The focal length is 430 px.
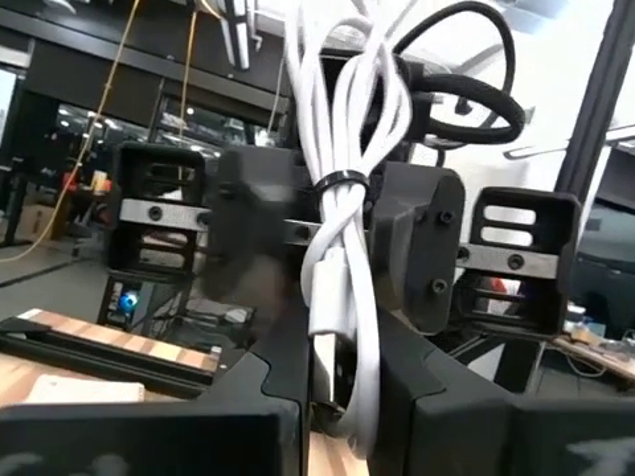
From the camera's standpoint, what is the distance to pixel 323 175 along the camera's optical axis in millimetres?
98

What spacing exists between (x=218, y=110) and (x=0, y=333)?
422.1cm

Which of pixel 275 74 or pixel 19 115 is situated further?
pixel 275 74

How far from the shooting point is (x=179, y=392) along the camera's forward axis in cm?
58.3

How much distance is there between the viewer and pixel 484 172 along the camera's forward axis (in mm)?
4518

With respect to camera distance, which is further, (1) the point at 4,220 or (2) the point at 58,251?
(2) the point at 58,251

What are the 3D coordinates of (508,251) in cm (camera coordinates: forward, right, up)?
(17.4, 7.5, -0.6)

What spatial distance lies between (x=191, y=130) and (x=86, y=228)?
4.834 feet

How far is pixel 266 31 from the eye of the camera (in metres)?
4.345

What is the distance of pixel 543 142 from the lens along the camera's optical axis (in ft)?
13.857

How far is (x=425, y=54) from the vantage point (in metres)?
4.260

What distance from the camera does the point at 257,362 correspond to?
7.0 cm

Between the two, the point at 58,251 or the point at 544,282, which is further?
the point at 58,251

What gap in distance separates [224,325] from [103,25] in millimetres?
3322

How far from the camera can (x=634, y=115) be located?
10.652ft

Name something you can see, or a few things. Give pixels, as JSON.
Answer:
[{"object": "tie", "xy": [338, 179]}]

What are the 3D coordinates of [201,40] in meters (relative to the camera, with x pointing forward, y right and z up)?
(4.342, -1.199, 2.041)

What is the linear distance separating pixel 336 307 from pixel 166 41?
4878mm
